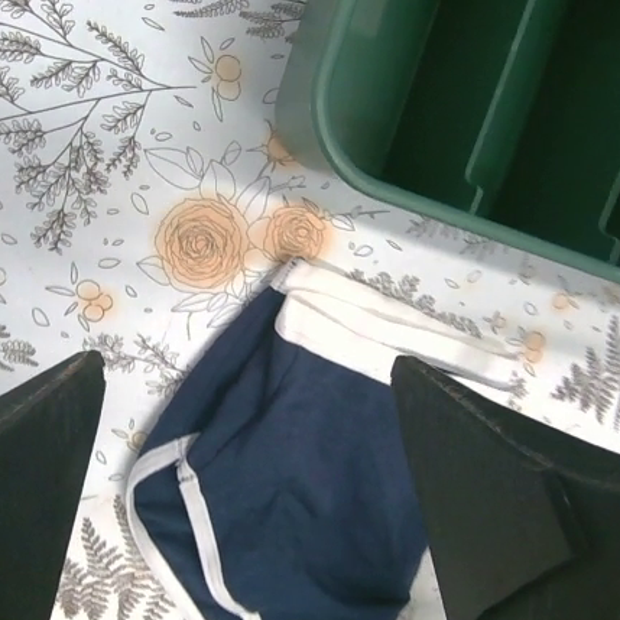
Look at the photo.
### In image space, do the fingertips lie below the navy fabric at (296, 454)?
No.

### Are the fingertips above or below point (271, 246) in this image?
Below.

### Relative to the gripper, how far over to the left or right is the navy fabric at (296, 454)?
0.022 m to the right.

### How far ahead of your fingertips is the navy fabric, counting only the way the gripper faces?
0.033 m.

